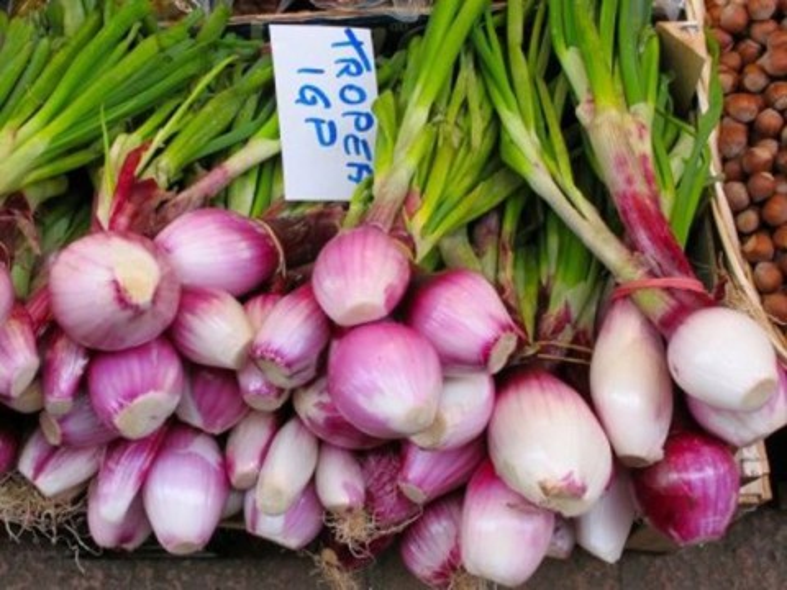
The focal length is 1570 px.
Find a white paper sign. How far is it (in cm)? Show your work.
Location: (325, 108)
Edge pixels: (322, 27), (328, 199)
Size in pixels = √((328 − 322)² + (199 − 27)²) = 172 px
Physical size ≈ 9.8 cm
Distance = focal length × physical size / size in pixels = 1570 × 9.8 / 172 = 89.5 cm
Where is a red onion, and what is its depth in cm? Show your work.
Location: (632, 385)
Edge pixels: (622, 299), (641, 466)
Size in pixels = √((641 − 622)² + (466 − 299)²) = 168 px
Physical size ≈ 7.9 cm
Distance = focal length × physical size / size in pixels = 1570 × 7.9 / 168 = 73.8 cm
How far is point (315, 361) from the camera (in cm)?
74.0
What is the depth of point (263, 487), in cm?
76.5
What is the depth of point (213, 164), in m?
0.873
